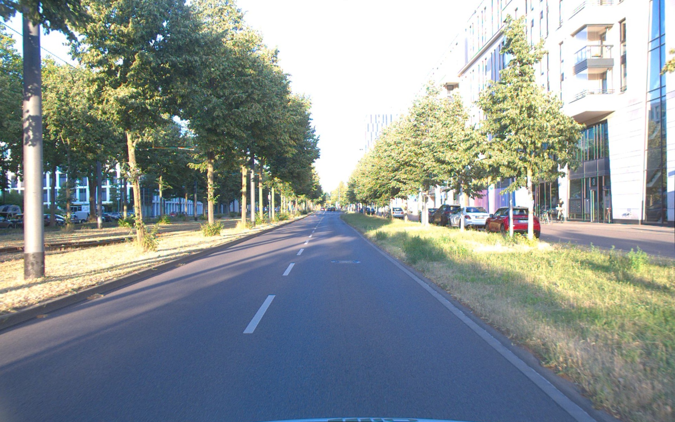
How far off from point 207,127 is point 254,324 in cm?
1811

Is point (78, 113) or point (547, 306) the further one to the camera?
point (78, 113)

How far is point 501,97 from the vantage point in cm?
1779

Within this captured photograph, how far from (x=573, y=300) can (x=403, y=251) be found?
34.5ft

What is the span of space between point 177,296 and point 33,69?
4722mm

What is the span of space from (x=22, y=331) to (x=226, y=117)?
64.4ft

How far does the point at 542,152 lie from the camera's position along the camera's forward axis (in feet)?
56.9

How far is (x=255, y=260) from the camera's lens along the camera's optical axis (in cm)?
1716

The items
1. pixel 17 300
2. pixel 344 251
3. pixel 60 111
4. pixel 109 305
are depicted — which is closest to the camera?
pixel 17 300

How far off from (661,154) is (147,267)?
3102cm

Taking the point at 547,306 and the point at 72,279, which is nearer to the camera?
the point at 547,306

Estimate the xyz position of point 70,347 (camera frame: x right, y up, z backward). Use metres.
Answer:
(-3.05, -1.49, -6.34)

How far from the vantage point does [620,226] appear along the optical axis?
3321 centimetres

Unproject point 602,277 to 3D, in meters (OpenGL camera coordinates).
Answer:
(4.83, -1.24, -10.57)

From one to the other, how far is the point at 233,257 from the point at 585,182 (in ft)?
110

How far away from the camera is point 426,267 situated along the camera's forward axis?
13.4 meters

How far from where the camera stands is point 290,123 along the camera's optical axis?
2930cm

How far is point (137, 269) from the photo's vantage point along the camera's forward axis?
12.7m

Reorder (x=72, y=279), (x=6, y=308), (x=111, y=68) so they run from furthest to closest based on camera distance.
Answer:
(x=111, y=68) → (x=72, y=279) → (x=6, y=308)

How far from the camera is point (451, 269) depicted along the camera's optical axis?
12.7 m

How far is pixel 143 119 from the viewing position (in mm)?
17385

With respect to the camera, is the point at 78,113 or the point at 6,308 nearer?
the point at 6,308

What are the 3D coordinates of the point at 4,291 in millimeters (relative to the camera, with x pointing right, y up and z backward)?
(-5530, -1299, -9269)
